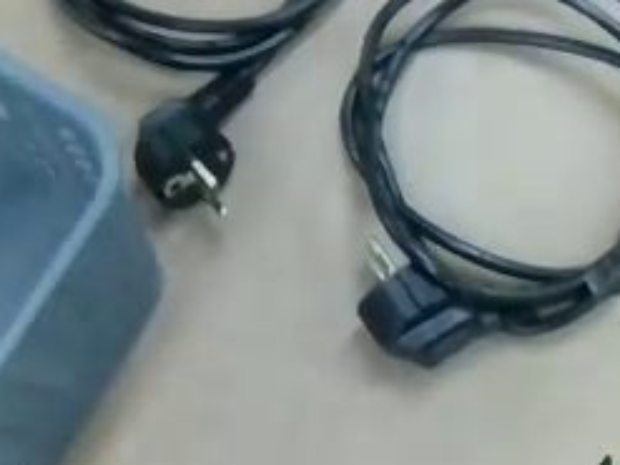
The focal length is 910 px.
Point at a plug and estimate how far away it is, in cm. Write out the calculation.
Location: (420, 325)
Opposite edges: (383, 345), (433, 279)
Size in pixels = √((433 - 383)² + (345 - 279)²) = 83 px
True size ≈ 3.1 cm
Distance = focal length × true size / size in pixels = 910 × 3.1 / 83 = 34.0 cm
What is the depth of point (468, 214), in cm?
38.1
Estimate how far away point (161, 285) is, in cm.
37.1
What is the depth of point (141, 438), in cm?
35.9
